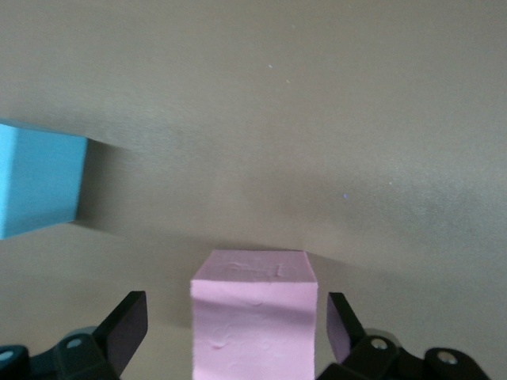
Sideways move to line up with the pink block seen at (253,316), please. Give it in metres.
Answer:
right by 0.009 m
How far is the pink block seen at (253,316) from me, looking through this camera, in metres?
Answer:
approximately 0.150 m
